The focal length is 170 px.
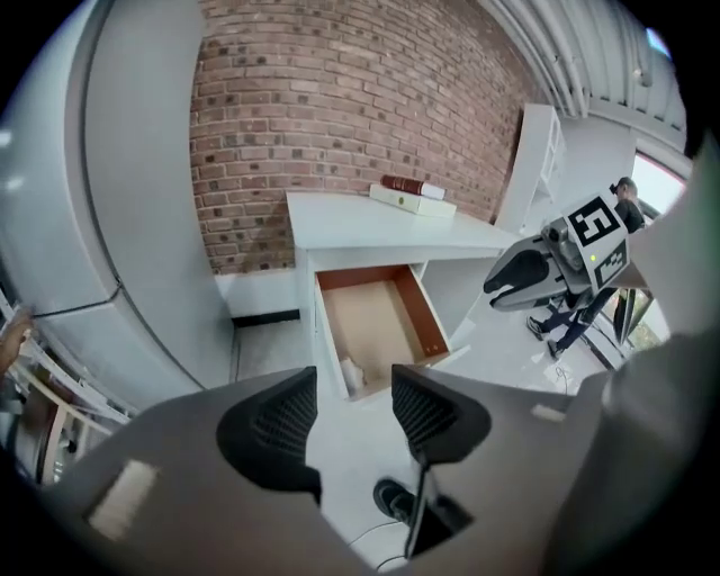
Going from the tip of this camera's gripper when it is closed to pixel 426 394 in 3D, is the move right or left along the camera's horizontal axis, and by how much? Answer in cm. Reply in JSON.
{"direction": "right", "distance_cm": 2.3}

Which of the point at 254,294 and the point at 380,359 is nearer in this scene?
the point at 380,359

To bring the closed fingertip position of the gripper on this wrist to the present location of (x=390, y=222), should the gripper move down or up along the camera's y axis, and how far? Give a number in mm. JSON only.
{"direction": "up", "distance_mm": 207}

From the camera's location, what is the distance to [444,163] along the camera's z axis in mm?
849

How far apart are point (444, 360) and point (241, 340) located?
1019 mm

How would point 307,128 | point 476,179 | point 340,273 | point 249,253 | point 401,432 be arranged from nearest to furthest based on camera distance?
point 340,273 < point 307,128 < point 401,432 < point 249,253 < point 476,179

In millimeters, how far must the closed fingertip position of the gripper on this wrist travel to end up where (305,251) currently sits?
273

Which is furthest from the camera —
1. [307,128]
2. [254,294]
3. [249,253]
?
[254,294]

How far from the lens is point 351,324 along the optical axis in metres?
0.464

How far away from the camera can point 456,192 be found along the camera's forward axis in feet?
3.300

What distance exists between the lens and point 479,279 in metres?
0.741

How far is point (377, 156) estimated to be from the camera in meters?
0.720

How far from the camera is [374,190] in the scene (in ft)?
2.372

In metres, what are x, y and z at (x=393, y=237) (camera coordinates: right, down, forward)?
(0.073, -0.085, 0.308)

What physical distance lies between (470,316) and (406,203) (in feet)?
3.347

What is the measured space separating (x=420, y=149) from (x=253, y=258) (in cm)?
106.1

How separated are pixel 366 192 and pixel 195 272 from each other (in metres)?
0.845

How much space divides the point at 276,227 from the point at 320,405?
851 mm

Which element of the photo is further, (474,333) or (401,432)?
(474,333)

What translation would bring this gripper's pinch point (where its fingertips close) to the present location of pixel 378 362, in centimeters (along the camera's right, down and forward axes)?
(5.7, 15.9, 31.7)

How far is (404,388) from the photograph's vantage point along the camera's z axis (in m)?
0.079

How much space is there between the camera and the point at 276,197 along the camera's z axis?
2.210 feet

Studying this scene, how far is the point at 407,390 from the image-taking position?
0.251 feet

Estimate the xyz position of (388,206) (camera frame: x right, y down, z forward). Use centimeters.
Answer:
(13.3, -29.7, 61.6)

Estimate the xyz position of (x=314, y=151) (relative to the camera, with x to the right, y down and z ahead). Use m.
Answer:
(-0.170, -0.570, 0.616)

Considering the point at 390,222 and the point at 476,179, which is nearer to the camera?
the point at 390,222

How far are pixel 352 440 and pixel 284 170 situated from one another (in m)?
1.178
